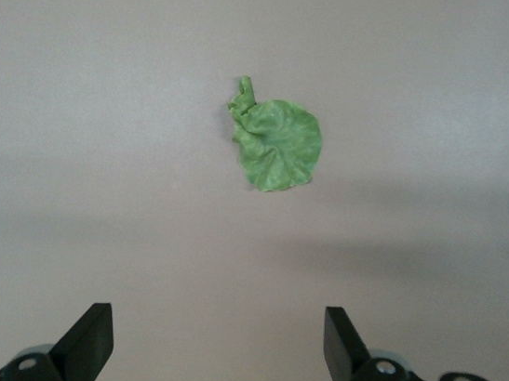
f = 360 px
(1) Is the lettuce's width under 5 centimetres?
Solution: No
